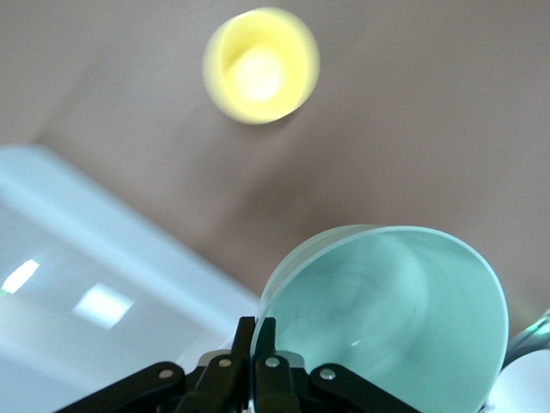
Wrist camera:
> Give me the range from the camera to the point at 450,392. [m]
0.172 m
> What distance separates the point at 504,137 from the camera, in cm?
37.3 cm
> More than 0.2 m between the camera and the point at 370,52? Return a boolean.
true
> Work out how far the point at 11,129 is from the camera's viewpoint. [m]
0.303 m
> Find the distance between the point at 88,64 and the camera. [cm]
29.4 cm
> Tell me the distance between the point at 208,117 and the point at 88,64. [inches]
4.4 in
